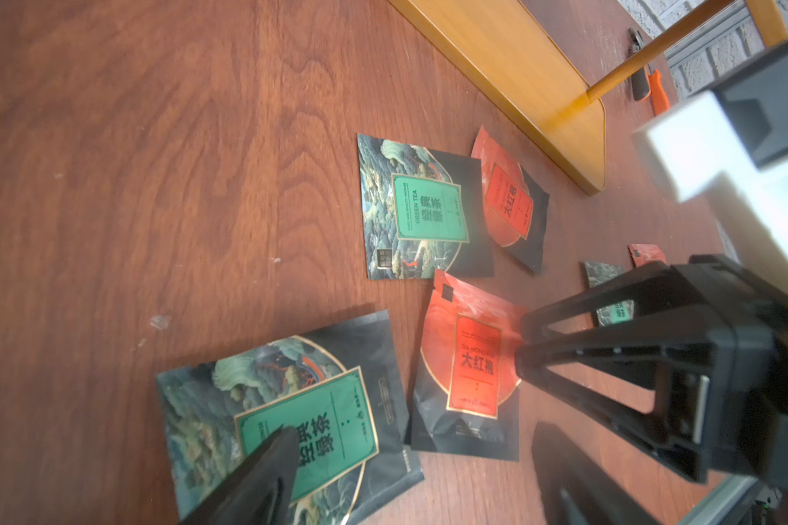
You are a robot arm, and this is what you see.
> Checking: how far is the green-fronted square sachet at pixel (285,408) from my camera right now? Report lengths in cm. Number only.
12.0
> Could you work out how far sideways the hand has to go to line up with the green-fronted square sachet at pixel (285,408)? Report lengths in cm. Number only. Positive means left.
5.4
